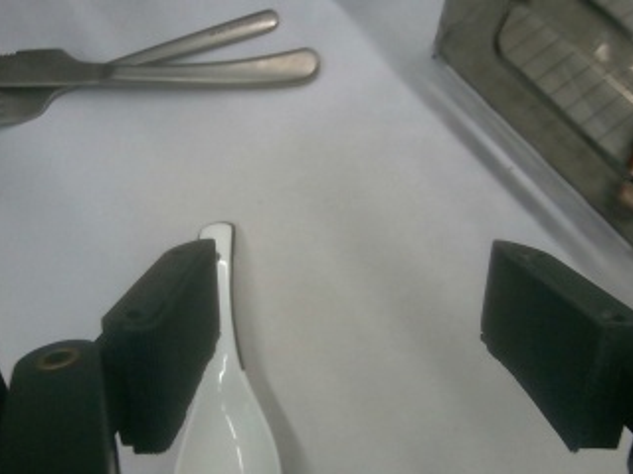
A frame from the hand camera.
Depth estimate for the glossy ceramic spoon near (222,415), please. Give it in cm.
Roughly 18.3 centimeters.
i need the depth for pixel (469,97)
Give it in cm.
About 21.3 centimeters from the camera.
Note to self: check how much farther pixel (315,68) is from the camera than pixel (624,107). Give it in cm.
Depth difference is 7.4 centimeters.
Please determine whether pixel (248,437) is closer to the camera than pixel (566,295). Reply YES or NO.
NO
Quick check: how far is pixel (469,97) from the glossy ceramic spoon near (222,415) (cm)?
Close to 18.9 centimeters.
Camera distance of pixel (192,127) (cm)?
Pixel (192,127) sits about 22.1 centimeters away.
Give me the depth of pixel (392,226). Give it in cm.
20.0 centimeters or so.
